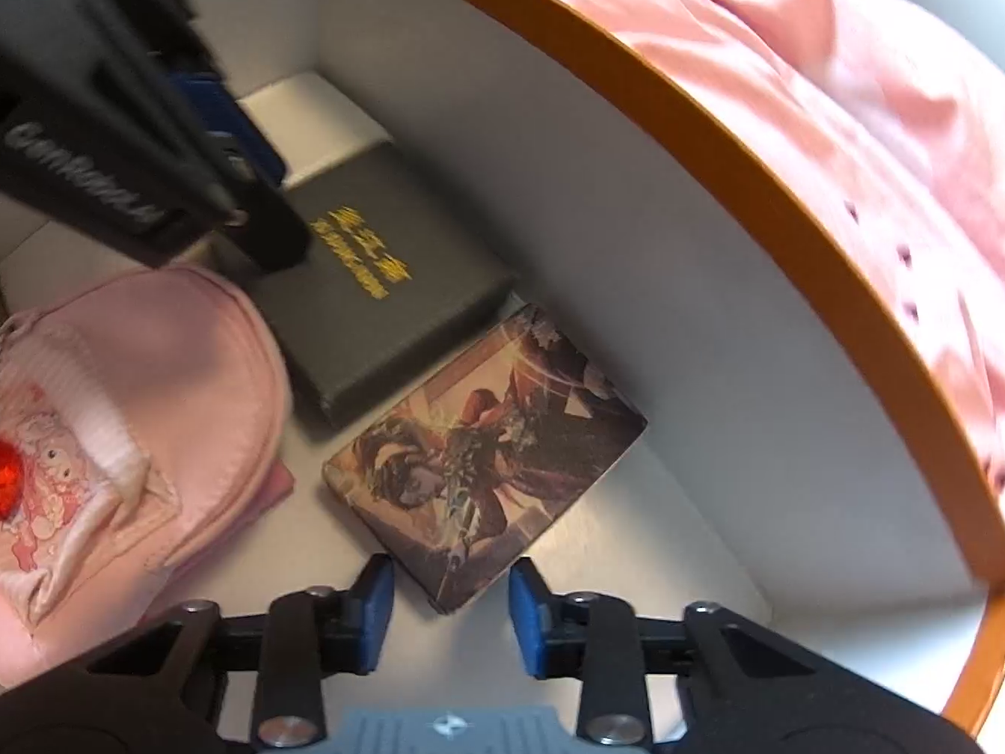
**Suppose a toy car drives from the pink pouch at pixel 112,441 straight to the photo's left side. Does it have to cross the middle of the photo?
A) no
B) yes**
A) no

**Which half of the picture (right or left) would you mask so that the pink pouch at pixel 112,441 disappears?
A) left
B) right**
A) left

